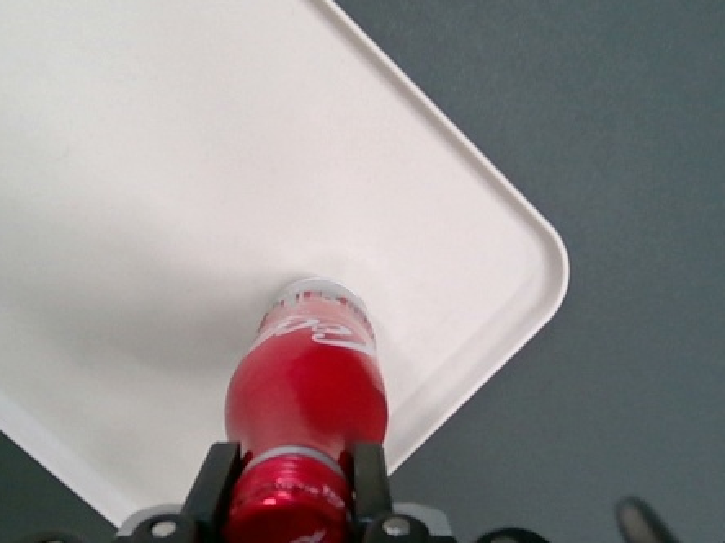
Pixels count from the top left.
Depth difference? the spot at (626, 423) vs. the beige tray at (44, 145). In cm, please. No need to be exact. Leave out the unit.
5
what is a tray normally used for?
it's normally used for carrying or holding things like food and drinks.
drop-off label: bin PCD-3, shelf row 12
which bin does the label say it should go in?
the label says it goes in bin PCD-3.
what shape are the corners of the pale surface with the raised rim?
the corner you can see is rounded.
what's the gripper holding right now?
it's holding a red bottle between its fingers.
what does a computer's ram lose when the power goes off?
the data stored in it
